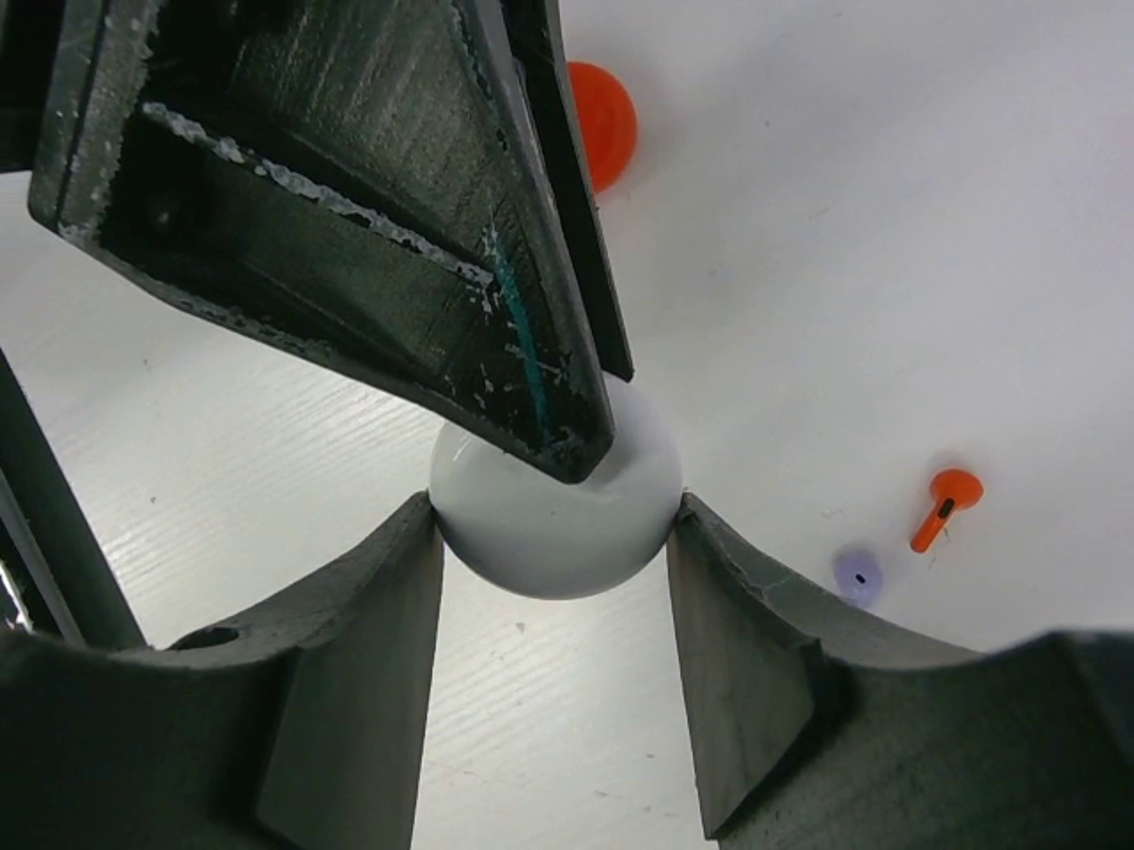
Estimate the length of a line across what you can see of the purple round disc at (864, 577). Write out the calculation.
Actual size ≈ 1.6 cm
Opposite edges: (837, 584), (882, 573)
Size in the image = √((882 − 837)² + (584 − 573)²) = 46 px
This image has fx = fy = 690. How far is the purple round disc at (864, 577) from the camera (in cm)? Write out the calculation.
Depth = focal length × actual size ÷ size in the image = 690 × 1.6 ÷ 46 = 24.0 cm
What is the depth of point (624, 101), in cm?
24.6
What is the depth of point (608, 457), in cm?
12.6
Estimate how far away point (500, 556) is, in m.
0.132
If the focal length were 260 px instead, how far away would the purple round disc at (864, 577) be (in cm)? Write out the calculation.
Depth = focal length × actual size ÷ size in the image = 260 × 1.6 ÷ 46 = 9.0 cm
